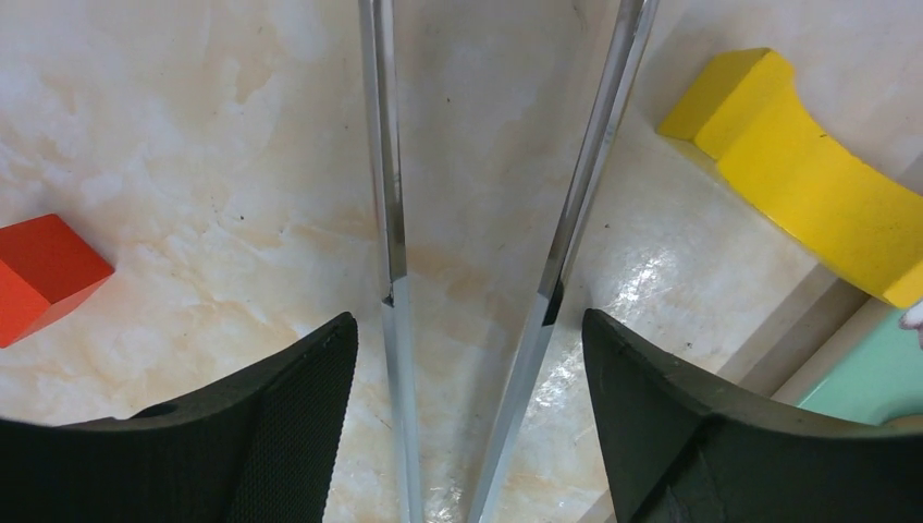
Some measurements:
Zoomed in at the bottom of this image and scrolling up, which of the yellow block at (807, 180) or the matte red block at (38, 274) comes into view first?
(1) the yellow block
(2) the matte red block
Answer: (2) the matte red block
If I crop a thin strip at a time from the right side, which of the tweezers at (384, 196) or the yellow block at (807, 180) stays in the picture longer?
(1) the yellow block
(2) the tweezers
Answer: (2) the tweezers
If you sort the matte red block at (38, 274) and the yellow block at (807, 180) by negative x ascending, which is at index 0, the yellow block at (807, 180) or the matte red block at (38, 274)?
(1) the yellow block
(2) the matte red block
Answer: (1) the yellow block
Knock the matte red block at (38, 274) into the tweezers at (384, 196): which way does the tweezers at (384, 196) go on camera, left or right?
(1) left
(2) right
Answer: (2) right
